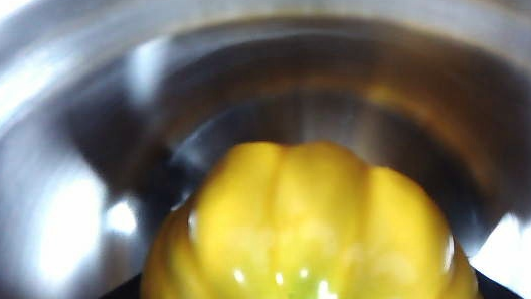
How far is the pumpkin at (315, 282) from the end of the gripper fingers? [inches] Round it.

It measures 2in.

